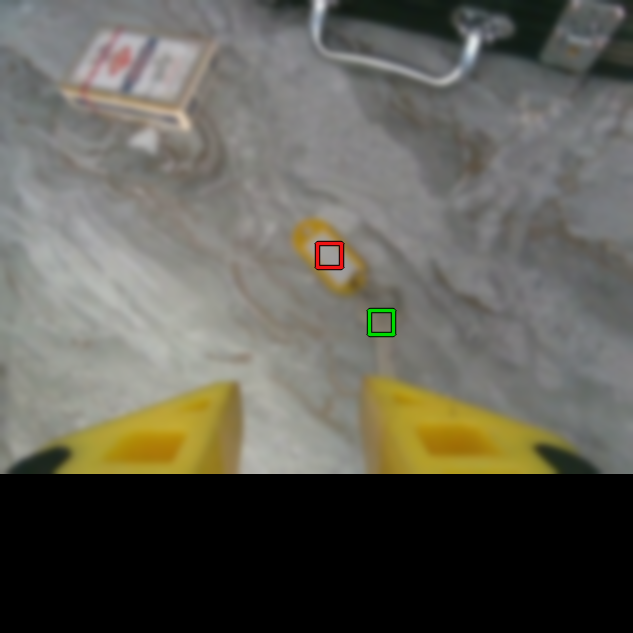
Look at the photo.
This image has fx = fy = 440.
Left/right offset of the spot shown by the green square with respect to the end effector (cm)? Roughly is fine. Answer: The arm's lateral step to align the jaws with the spot shown by the green square is 4 centimeters right.
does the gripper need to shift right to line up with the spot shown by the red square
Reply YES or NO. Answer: YES
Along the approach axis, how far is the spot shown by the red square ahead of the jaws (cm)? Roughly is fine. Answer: Depth-wise, along the approach, the spot shown by the red square lies in front of the fingers by 13 centimeters.
